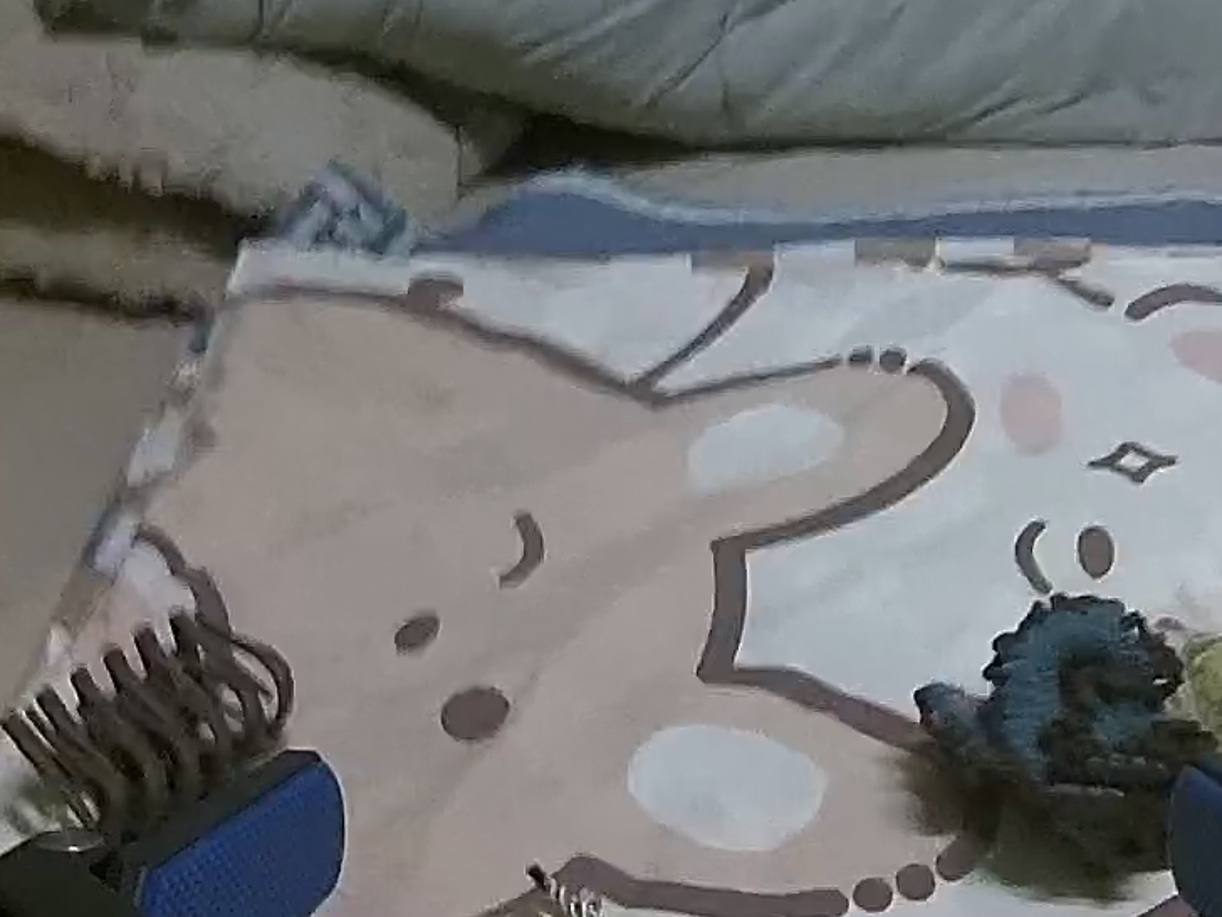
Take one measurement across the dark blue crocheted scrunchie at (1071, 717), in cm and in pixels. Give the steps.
Actual size ≈ 6.8 cm
Opposite edges: (1018, 804), (1143, 617)
Size in pixels = √((1143 - 1018)² + (804 - 617)²) = 225 px
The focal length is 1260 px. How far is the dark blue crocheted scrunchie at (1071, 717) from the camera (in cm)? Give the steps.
Depth = focal length · actual size / size in pixels = 1260 · 6.8 / 225 = 38.1 cm
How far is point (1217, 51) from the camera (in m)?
0.764
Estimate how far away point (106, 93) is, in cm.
61.0
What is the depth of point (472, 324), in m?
0.576
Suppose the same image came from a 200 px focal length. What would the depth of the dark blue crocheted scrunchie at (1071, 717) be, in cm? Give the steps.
Depth = focal length · actual size / size in pixels = 200 · 6.8 / 225 = 6.0 cm
